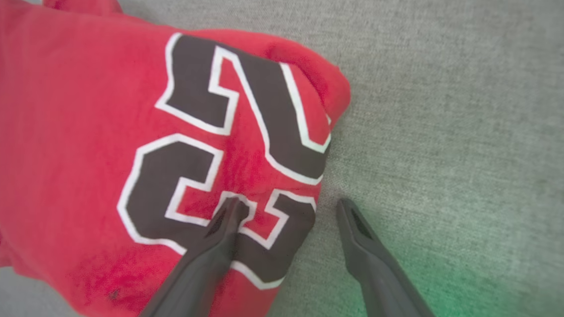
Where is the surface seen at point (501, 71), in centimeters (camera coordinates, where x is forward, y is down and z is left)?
(8.8, -3.2, -8.2)

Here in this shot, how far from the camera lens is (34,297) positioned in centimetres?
14.3

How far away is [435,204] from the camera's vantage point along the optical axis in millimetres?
85

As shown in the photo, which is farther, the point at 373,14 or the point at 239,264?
the point at 373,14

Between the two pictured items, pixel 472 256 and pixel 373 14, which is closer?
pixel 472 256

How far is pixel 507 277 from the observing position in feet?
0.244

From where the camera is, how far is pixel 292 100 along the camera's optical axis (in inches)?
3.17

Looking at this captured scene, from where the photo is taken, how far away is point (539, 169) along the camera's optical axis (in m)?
0.078

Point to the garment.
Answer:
(68,132)

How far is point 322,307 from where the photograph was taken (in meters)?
0.089

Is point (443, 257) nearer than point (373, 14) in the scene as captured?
Yes

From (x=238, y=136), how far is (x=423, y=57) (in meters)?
0.080

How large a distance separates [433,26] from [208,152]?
10.4cm

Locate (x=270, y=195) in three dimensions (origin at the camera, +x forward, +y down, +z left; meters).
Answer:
(0.089, 0.013, 0.004)

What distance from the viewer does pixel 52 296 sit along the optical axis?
138mm

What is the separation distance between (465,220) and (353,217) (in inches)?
1.48

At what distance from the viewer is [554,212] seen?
0.074 meters

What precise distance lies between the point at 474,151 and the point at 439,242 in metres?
0.035
